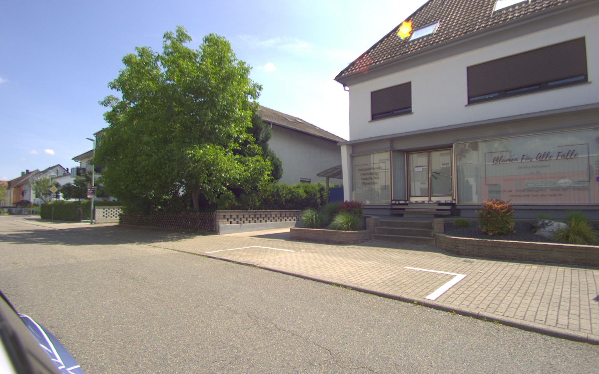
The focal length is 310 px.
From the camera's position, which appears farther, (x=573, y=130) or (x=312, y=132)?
(x=312, y=132)

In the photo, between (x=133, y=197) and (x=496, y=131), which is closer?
(x=496, y=131)

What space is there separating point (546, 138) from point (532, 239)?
506 cm

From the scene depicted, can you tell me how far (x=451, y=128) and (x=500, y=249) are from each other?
5910 mm

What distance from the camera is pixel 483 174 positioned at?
1104cm

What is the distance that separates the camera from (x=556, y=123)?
983cm

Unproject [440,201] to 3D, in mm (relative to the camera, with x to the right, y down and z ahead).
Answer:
(5526, 585, 11772)

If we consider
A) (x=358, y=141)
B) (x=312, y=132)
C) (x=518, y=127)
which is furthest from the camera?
(x=312, y=132)

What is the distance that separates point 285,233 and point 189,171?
4833 millimetres

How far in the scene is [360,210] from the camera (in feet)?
36.4

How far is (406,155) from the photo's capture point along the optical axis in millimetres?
13455

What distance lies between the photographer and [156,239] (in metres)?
12.5

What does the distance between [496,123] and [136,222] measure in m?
18.8

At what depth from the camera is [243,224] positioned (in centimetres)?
1441

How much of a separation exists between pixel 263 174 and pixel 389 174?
6219mm

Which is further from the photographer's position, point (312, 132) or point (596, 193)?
point (312, 132)

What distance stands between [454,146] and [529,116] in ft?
8.76

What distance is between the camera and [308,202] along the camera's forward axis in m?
18.5

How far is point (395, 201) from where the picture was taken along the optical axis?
12.8 metres

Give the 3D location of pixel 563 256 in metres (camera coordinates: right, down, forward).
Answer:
(5.28, 1.36, 6.12)

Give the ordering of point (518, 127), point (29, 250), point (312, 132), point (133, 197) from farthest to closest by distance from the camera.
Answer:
point (312, 132) → point (133, 197) → point (518, 127) → point (29, 250)

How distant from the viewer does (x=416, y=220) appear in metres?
10.1

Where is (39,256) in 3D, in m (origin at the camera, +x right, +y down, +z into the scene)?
(-6.30, 1.69, 7.68)
